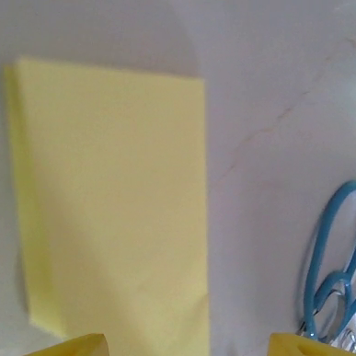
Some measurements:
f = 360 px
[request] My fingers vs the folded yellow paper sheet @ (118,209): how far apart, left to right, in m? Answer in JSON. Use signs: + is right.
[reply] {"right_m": -0.031}
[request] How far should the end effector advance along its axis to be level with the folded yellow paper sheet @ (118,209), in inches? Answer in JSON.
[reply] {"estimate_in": 3.2}
